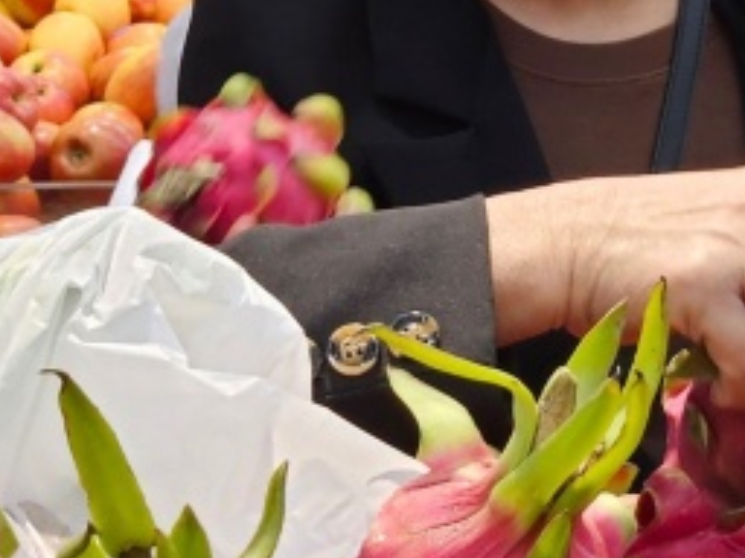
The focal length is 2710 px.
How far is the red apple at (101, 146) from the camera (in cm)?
354.3
